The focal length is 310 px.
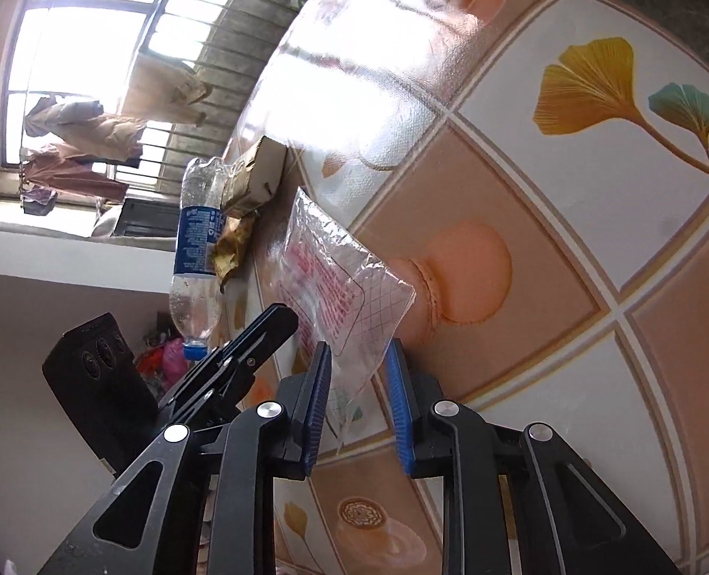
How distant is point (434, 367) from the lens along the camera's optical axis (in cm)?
11.1

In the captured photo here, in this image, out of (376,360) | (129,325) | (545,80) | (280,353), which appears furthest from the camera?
(129,325)

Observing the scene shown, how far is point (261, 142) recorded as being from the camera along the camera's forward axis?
227 millimetres

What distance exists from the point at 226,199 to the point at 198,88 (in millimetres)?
2172

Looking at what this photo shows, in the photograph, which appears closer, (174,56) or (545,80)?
(545,80)

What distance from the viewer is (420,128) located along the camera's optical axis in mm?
122

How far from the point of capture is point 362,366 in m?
0.139

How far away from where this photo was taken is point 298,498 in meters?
0.185

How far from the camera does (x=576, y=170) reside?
2.75 inches

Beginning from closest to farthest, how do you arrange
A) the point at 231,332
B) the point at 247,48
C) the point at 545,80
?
the point at 545,80, the point at 231,332, the point at 247,48

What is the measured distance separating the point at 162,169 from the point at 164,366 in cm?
176.6

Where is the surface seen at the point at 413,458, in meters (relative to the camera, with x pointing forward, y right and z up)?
(0.066, 0.014, -0.042)

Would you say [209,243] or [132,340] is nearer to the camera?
[209,243]

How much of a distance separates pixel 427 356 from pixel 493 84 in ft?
0.362

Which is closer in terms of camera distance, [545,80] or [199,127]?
[545,80]

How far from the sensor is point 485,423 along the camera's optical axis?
0.069 metres

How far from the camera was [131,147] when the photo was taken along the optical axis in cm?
139.1

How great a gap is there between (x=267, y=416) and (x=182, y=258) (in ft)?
0.994

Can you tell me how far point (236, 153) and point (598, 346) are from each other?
1.413 ft

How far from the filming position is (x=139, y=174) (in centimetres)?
200.8

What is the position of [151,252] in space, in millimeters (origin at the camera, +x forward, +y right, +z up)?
(1389, -1091, 176)

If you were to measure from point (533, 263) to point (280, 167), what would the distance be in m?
0.212

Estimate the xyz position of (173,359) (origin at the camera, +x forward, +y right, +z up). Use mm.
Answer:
(1252, -860, -345)
